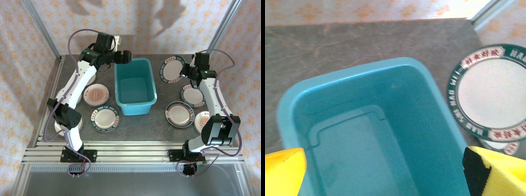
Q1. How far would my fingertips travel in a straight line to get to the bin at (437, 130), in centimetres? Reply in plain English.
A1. 22.4 cm from the fingertips.

